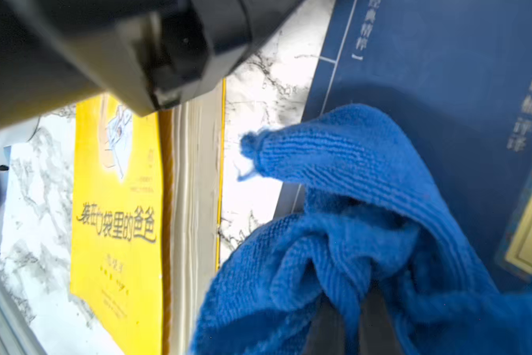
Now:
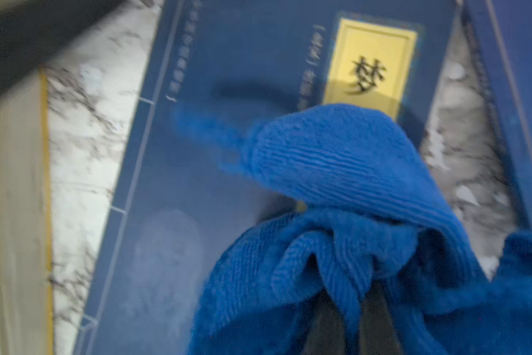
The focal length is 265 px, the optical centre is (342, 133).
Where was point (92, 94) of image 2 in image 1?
[268, 57]
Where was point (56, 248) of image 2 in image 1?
[224, 205]
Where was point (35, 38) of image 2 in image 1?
moved
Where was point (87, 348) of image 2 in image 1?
hidden
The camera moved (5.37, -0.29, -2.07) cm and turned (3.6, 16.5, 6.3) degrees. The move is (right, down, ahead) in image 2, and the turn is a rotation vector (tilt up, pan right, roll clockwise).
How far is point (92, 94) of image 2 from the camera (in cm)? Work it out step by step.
Match in image 1: (268, 57)
Lens distortion: small
Corrected for the turn = (268, 57) rotated by (-3.6, -16.5, -6.3) degrees = (169, 80)
Shift in x = 169 - 92 = 77 px
Pixels from centre = 169 - 342 = -173 px
Depth = (focal length × move right - pixels from centre × move ahead) / shift = (265 × 5.37 - (-173) × (-2.07)) / 77 = (1423.05 - 358.11) / 77 = 1064.94 / 77 = 13.8 cm
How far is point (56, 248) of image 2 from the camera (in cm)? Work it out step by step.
Match in image 1: (224, 205)
Lens distortion: small, but non-square pixels can throw off triangulation
Estimated depth ≈ 13.8 cm
